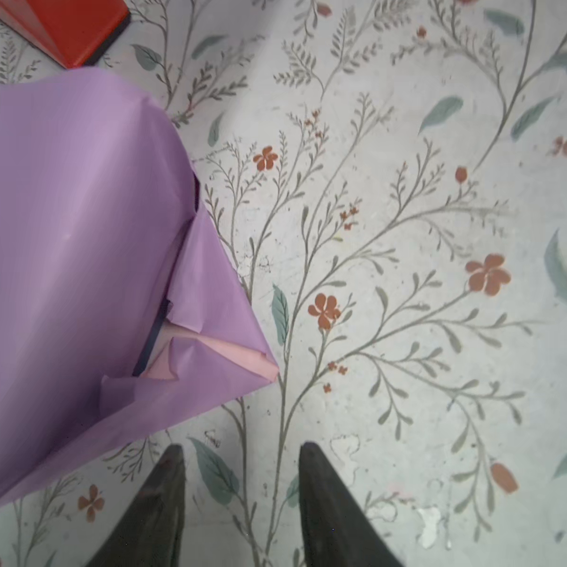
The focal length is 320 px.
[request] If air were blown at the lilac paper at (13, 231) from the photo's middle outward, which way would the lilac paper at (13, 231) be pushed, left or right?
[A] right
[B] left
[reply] B
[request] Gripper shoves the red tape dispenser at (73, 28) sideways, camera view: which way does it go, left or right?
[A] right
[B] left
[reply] B
